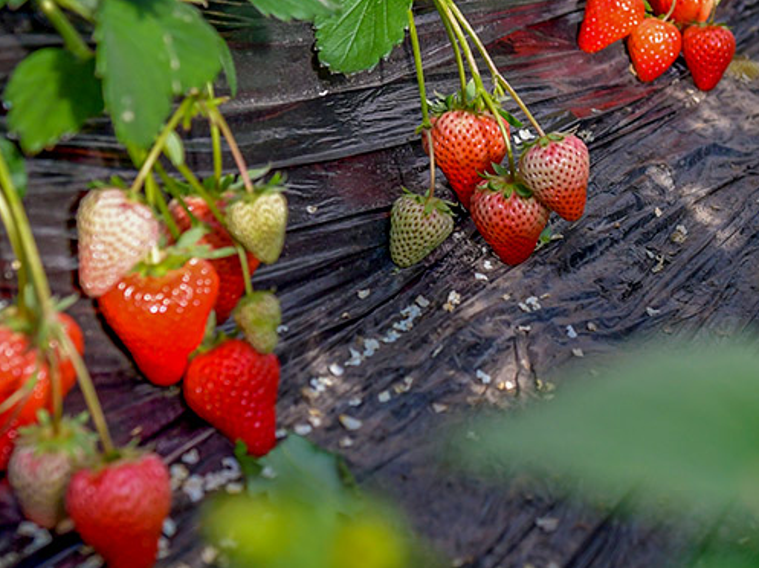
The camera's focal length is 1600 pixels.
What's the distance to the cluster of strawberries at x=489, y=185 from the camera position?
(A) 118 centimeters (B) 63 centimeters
B
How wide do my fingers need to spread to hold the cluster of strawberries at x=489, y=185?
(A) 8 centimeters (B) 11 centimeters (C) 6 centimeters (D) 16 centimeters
A
